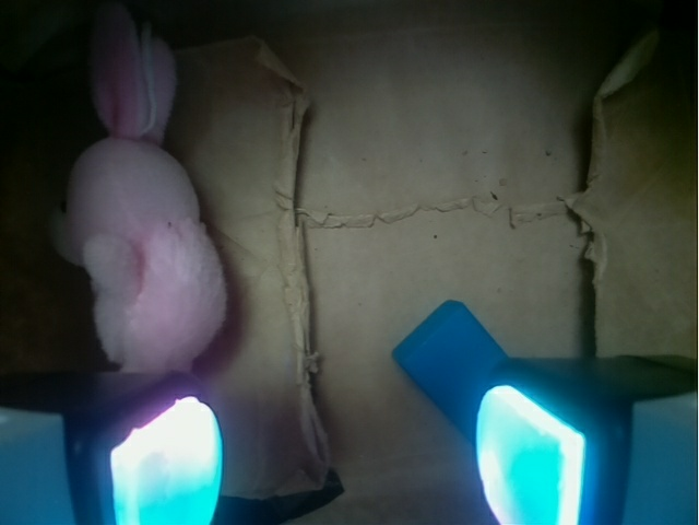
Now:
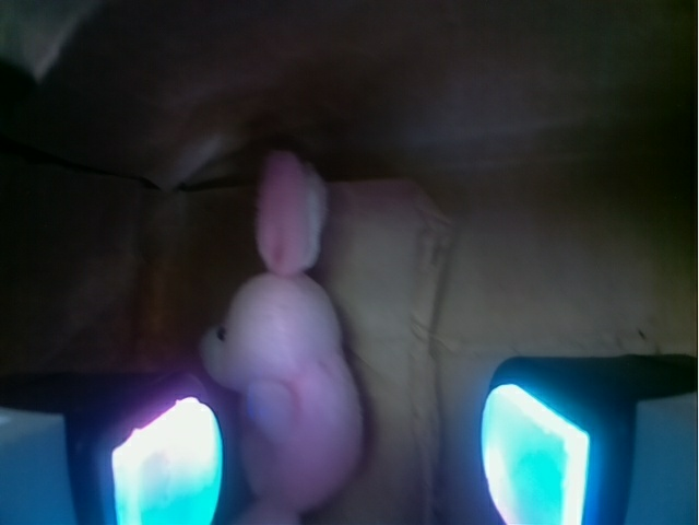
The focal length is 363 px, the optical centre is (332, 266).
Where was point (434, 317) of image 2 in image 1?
[298, 189]
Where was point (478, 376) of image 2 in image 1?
[346, 245]
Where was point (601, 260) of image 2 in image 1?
[453, 127]
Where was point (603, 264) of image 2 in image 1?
[455, 130]
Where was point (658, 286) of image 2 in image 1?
[507, 149]
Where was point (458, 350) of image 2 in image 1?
[323, 221]
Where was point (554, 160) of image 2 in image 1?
[406, 32]
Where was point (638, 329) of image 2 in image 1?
[490, 191]
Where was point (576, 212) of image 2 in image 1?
[428, 82]
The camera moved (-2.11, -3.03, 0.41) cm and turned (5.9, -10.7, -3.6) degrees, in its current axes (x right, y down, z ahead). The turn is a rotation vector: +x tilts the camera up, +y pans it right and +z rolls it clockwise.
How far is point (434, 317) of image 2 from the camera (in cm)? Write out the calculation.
Same point in image 1: (298, 189)
Lens distortion: small
Corrected for the turn = (298, 189) rotated by (-5.9, 10.7, 3.6) degrees = (370, 228)
Parallax in y = 228 - 317 = -89 px
Pixels from centre = 228 - 266 = -38 px
Depth = (focal length * move down - pixels from centre * move ahead) / parallax = (363 * (-3.03) - (-38) * 0.41) / (-89) = (-1099.89 - (-15.58)) / (-89) = -1084.31 / (-89) = 12.2 cm
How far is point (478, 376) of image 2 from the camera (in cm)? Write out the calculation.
Same point in image 1: (346, 245)
Lens distortion: small
Corrected for the turn = (346, 245) rotated by (-5.9, 10.7, 3.6) degrees = (415, 286)
Parallax in y = 286 - 376 = -90 px
Pixels from centre = 286 - 266 = 20 px
Depth = (focal length * move down - pixels from centre * move ahead) / parallax = (363 * (-3.03) - 20 * 0.41) / (-90) = (-1099.89 - 8.2) / (-90) = -1108.09 / (-90) = 12.3 cm
